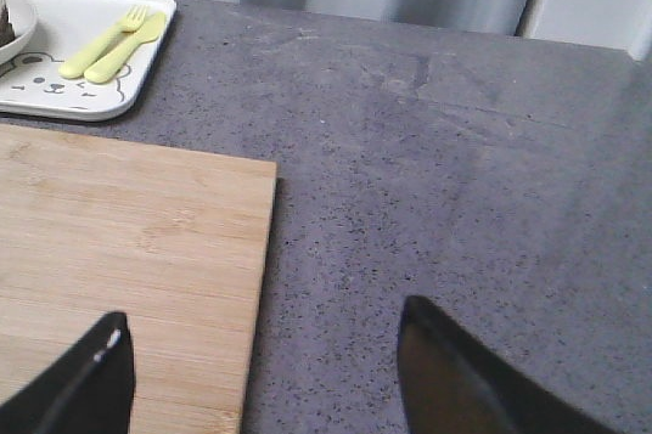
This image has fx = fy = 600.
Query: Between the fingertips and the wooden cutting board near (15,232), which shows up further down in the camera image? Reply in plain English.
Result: The fingertips are further down in the camera image.
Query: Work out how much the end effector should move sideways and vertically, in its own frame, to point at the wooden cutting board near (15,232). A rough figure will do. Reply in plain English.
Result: Shift 14 cm left and 8 cm down.
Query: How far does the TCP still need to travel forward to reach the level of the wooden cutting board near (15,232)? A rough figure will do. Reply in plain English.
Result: 21 cm from the fingertips.
